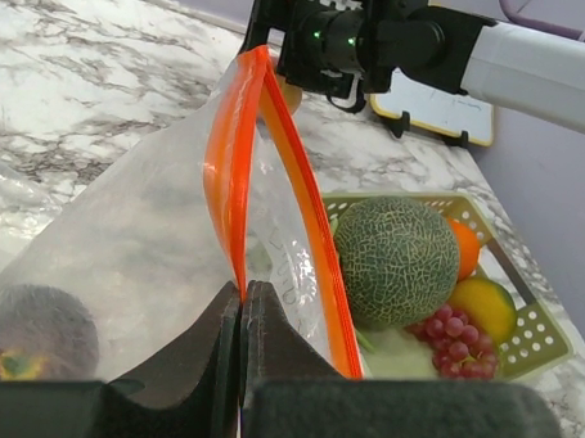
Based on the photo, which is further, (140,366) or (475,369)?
(475,369)

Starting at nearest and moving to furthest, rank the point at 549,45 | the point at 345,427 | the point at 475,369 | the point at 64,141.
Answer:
the point at 345,427 < the point at 549,45 < the point at 64,141 < the point at 475,369

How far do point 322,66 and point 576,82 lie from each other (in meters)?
0.223

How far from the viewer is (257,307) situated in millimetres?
117

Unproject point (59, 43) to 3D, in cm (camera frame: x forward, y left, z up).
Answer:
(51.1, 24.0, 18.2)

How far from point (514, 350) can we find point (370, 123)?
0.379 metres

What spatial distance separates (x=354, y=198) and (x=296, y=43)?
0.165 metres

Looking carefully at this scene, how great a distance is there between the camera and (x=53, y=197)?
39.7cm

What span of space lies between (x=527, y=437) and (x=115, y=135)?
48.9cm

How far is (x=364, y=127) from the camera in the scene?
29.59 inches

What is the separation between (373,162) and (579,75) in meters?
0.374

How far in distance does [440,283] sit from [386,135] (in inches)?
15.52

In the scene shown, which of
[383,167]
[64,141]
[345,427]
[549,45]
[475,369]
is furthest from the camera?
[383,167]

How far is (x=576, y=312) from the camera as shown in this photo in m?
0.765

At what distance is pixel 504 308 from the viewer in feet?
1.699

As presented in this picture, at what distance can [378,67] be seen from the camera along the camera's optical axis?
1.423 ft

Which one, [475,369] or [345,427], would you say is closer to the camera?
[345,427]

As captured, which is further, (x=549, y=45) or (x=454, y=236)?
(x=454, y=236)

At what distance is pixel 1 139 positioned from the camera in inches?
15.89

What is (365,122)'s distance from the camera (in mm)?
763

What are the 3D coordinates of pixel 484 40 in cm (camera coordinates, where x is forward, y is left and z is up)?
(36.6, -13.6, 12.7)

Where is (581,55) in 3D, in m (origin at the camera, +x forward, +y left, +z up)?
(0.336, -0.189, 0.106)

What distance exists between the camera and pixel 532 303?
54.3 centimetres
